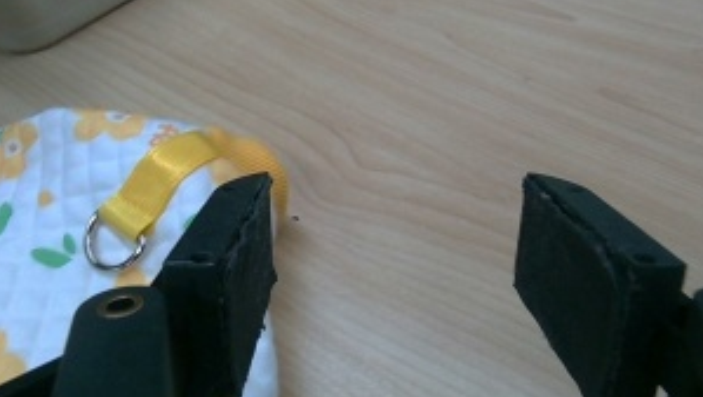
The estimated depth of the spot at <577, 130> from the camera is 23.8 centimeters.
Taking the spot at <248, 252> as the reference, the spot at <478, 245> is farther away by 12.2 centimeters.
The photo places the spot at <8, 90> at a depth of 30.0 centimeters.
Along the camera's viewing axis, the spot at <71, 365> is 5.8 centimeters out.
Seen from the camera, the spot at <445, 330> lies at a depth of 18.5 centimeters.
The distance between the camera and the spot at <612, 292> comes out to 7.2 centimeters.
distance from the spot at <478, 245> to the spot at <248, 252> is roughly 14.0 centimeters
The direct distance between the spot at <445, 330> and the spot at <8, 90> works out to 28.7 centimeters.
